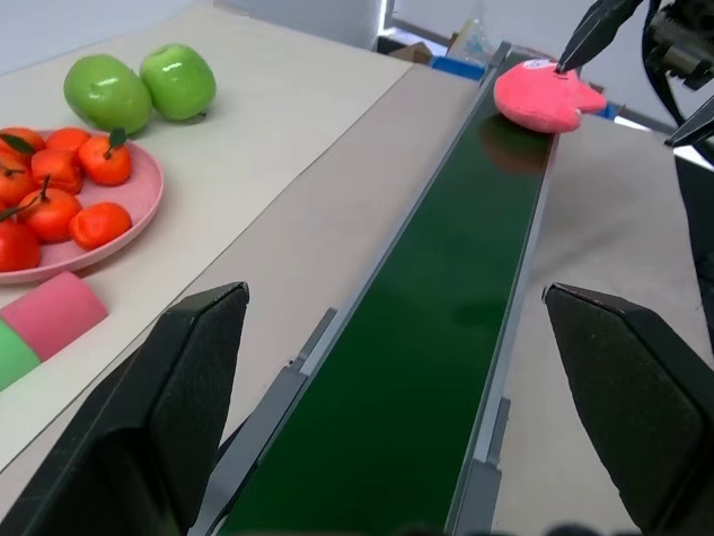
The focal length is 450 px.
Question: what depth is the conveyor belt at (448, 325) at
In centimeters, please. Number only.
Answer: 23.9

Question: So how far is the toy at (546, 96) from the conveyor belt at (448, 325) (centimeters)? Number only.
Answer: 24.8

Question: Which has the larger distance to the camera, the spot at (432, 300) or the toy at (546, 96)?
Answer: toy at (546, 96)

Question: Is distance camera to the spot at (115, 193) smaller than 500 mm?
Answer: Yep

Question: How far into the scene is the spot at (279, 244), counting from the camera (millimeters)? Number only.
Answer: 366

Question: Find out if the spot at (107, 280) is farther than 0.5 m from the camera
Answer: Nope

